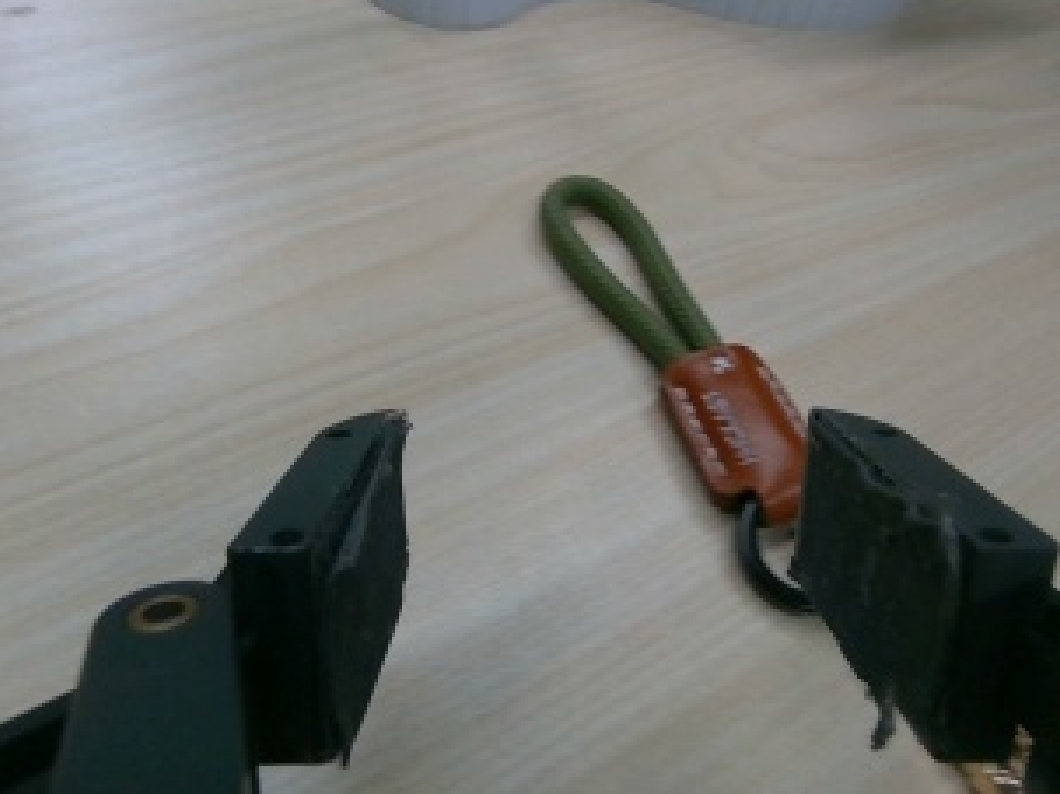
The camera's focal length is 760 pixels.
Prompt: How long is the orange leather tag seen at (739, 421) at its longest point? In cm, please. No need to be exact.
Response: 4 centimeters

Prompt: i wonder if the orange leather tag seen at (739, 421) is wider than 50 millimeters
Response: no

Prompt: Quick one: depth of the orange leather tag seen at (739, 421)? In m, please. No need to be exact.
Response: 0.16 meters

